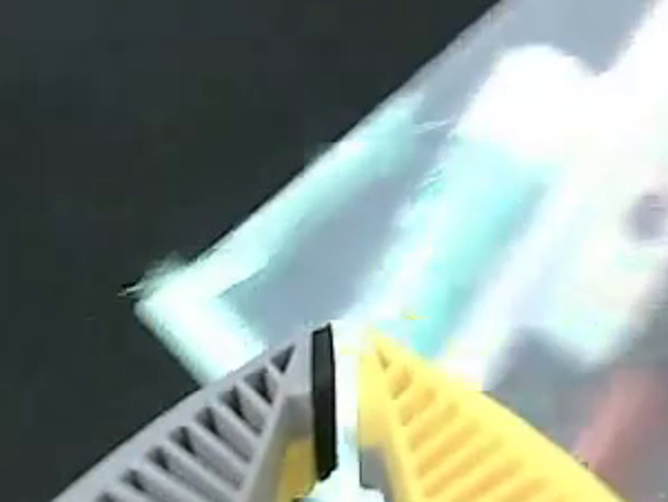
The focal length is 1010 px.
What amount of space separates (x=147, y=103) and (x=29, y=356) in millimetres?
60

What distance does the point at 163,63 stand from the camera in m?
0.228

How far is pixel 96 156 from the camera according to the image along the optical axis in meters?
0.225

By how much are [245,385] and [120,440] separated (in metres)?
0.100

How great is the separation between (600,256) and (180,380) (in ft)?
0.295

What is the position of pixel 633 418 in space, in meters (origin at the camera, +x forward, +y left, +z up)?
(0.195, -0.058, -0.032)

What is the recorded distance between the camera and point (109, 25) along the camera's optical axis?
0.231 meters

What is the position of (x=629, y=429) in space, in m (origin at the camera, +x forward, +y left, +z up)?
(0.195, -0.057, -0.035)

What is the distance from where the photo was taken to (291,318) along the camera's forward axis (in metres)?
0.210

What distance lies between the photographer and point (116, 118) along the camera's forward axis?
226 mm

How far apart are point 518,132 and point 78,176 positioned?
0.096m

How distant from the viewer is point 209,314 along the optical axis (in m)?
0.214

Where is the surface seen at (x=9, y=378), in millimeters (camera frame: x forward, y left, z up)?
(217, 68, -26)

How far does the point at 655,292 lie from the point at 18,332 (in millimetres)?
133

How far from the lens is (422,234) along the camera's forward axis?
0.689ft

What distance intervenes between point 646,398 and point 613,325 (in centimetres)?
1.5

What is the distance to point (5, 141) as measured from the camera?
0.229 m

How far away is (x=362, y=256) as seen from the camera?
0.211 meters
